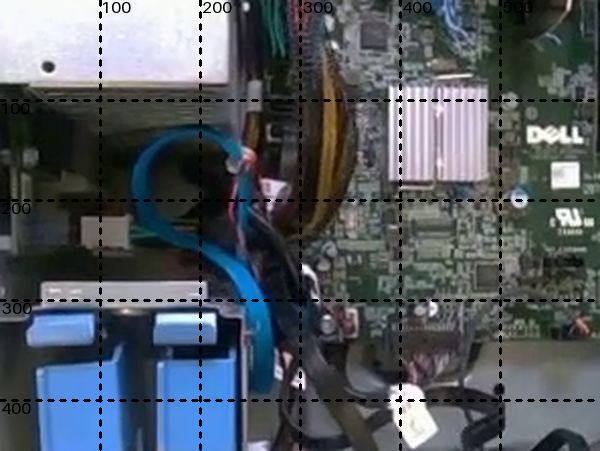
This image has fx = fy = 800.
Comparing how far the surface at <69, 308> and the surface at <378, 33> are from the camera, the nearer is the surface at <69, 308>.
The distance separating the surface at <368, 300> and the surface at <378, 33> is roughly 116 mm.
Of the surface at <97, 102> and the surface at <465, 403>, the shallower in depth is the surface at <97, 102>.
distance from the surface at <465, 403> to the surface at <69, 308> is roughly 209 mm
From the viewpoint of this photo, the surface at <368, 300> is 353 mm away.
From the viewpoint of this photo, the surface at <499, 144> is 357 mm away.
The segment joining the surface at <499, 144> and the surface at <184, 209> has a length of 146 mm.
